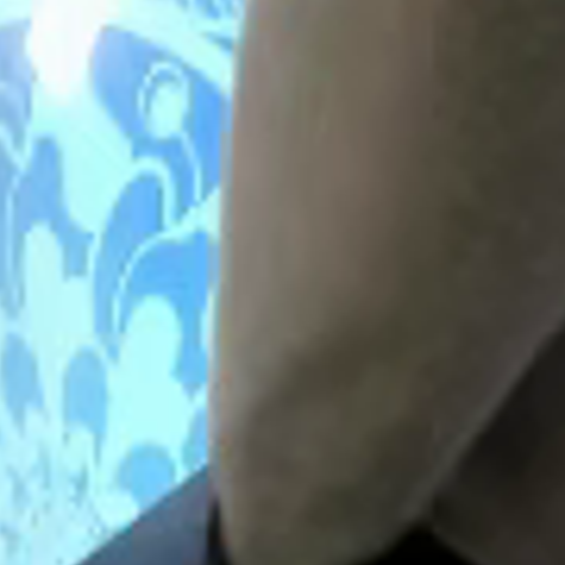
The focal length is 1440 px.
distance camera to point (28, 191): 79.5 cm
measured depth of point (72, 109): 76.1 cm
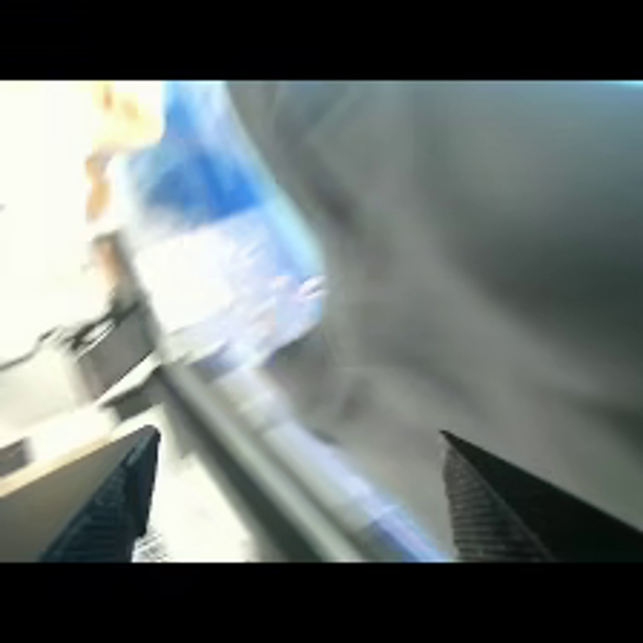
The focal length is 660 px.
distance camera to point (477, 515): 14.1 cm
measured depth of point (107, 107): 45.6 cm
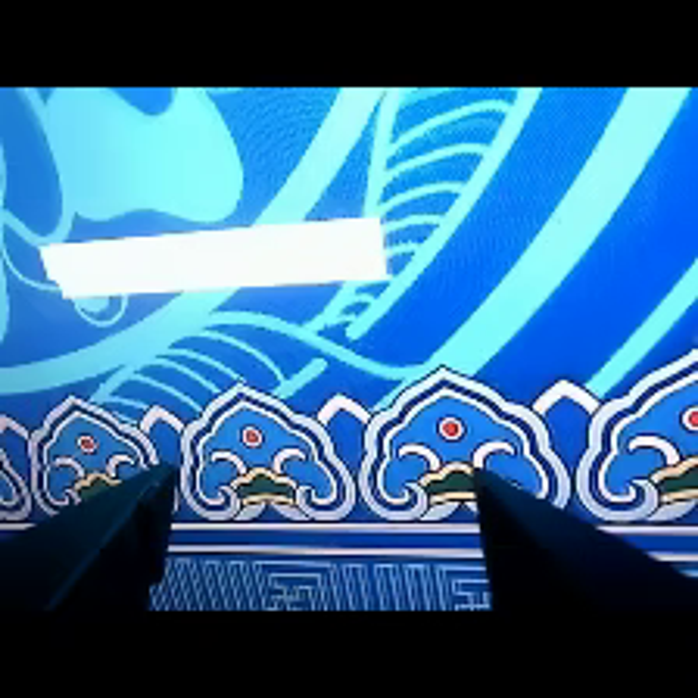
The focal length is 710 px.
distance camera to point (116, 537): 13.0 cm
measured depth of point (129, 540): 13.7 cm
